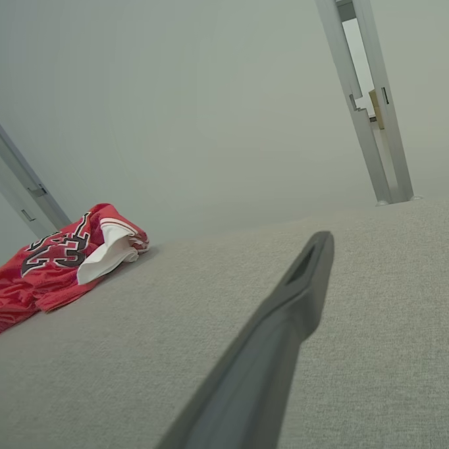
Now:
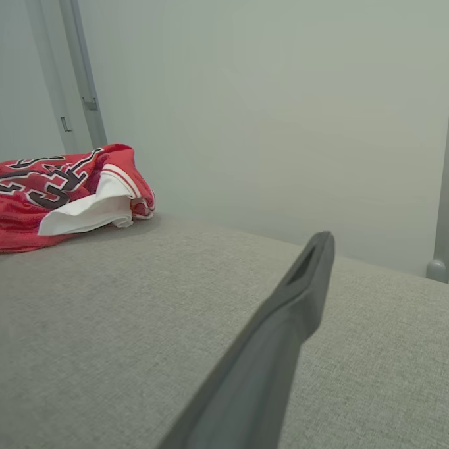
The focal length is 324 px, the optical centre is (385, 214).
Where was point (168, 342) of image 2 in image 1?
[210, 291]
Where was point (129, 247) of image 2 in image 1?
[148, 267]
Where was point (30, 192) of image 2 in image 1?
[55, 260]
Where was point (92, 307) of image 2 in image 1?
[149, 300]
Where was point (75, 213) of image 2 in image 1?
[98, 260]
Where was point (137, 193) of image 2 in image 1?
[134, 231]
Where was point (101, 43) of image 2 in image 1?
[26, 133]
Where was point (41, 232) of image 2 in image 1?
[80, 282]
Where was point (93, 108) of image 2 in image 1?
[42, 193]
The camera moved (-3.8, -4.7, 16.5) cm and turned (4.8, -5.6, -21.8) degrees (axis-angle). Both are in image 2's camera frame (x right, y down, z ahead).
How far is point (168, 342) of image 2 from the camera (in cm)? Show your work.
Match in image 1: (210, 291)
Lens distortion: small
Corrected for the turn = (210, 291) rotated by (-4.8, 5.6, 21.8) degrees = (226, 252)
Disparity in y = 252 - 342 = -90 px
Pixels from centre = 252 - 214 = 38 px
Depth = (focal length · move down - pixels from centre · move ahead) / disparity = (324 · (-4.7) - 38 · 16.5) / (-90) = (-1522.8 - 627) / (-90) = -2149.8 / (-90) = 23.9 cm
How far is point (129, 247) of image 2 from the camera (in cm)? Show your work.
Match in image 1: (148, 267)
Lens distortion: too large to triangulate
Estimated depth ≈ 37.6 cm
